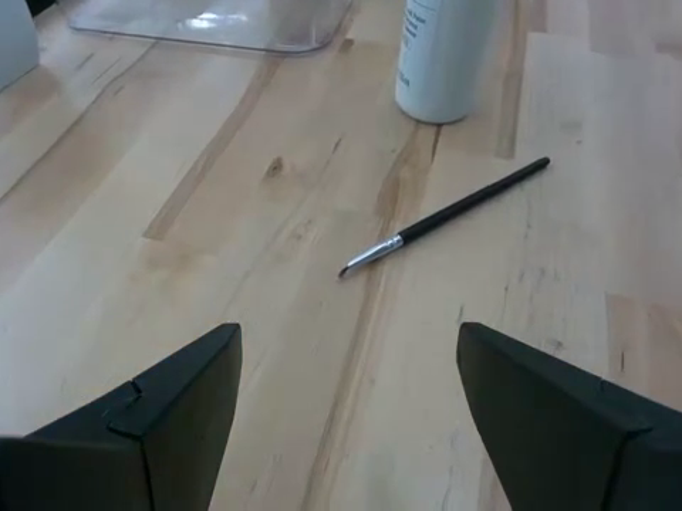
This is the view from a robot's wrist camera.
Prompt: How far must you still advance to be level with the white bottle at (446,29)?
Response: 161mm

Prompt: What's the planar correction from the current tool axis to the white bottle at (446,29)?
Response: Right 58mm, up 86mm

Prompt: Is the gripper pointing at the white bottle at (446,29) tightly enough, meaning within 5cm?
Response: No

